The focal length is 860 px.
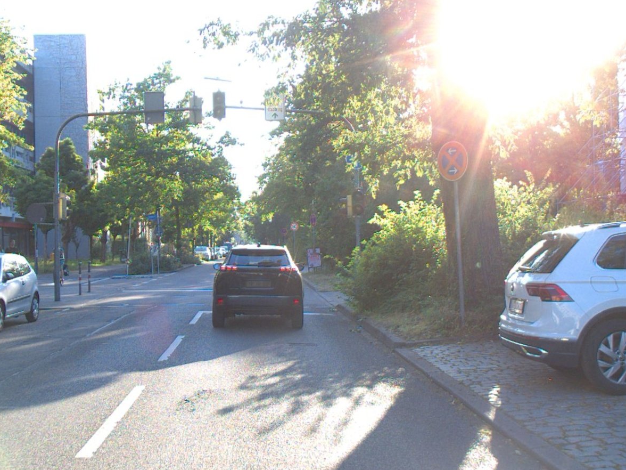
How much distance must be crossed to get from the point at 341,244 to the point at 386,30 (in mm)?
26657

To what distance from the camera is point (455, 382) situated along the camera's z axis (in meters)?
10.1

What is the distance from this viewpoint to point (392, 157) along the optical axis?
15052mm

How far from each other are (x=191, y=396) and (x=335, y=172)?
2978 cm

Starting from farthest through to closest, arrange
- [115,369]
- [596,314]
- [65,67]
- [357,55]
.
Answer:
[65,67]
[357,55]
[115,369]
[596,314]

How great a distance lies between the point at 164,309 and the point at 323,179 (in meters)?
21.9

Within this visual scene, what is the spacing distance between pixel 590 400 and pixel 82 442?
16.0 ft

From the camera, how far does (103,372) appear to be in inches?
418

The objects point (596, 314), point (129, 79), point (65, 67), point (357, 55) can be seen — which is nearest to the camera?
point (596, 314)

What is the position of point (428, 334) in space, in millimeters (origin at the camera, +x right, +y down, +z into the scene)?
(1828, 1511, 13734)

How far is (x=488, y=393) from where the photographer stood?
912cm

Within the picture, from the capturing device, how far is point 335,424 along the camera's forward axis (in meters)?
7.61

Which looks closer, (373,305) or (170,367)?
(170,367)

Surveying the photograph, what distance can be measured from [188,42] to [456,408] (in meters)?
7.96

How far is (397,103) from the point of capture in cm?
1468

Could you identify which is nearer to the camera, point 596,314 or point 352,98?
point 596,314

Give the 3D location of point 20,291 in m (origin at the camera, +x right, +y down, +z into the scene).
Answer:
(-5.95, 1.09, 17.23)

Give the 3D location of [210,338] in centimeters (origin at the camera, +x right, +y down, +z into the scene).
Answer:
(-178, 170, 1484)

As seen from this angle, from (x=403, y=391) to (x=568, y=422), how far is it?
86.9 inches

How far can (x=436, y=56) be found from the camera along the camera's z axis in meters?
12.1

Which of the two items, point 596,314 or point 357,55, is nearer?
point 596,314

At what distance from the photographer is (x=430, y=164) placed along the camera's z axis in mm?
15456

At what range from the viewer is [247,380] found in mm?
10029
